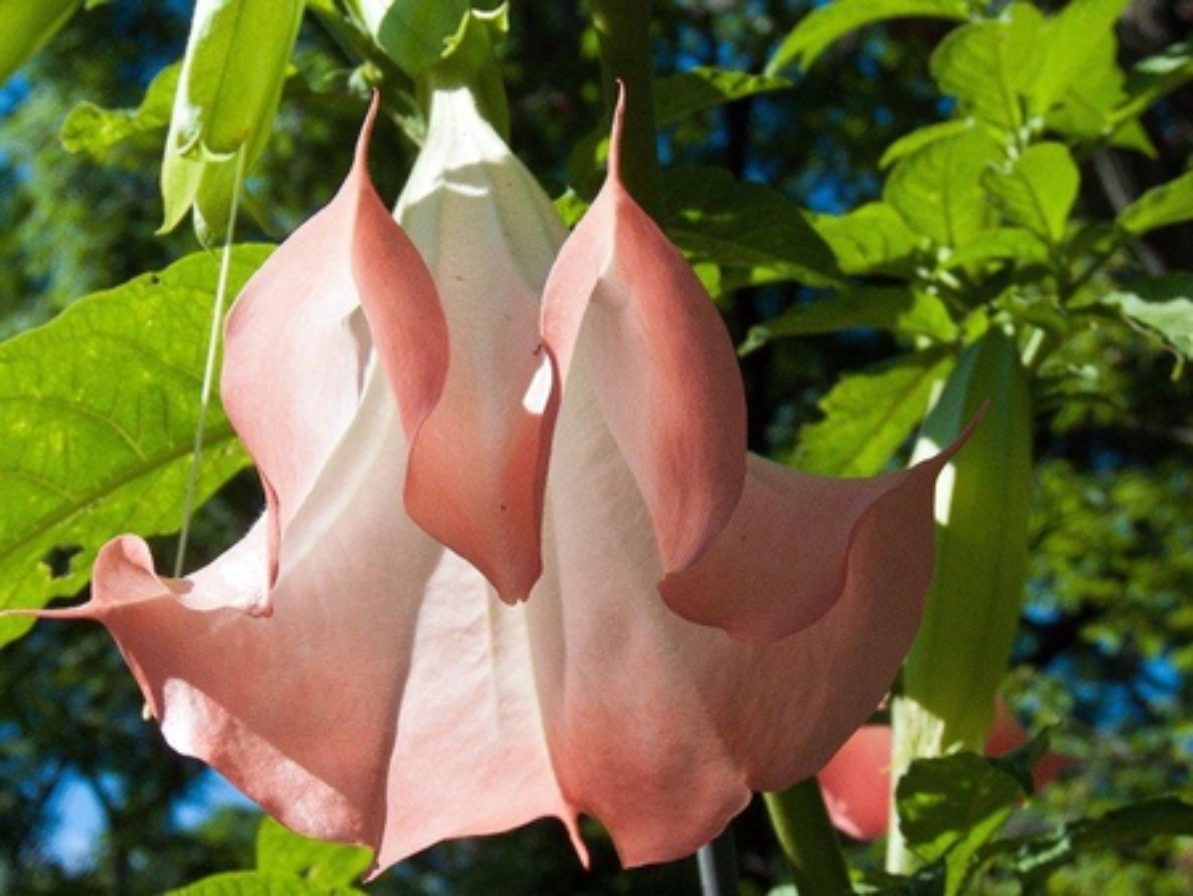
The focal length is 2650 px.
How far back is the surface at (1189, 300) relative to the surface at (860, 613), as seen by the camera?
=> 17.7 centimetres.
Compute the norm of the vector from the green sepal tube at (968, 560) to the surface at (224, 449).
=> 14.5 centimetres.
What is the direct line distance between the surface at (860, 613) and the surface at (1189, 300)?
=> 20.1 centimetres.
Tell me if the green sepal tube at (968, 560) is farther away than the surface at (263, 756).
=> Yes.
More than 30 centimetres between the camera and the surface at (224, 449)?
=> Yes.
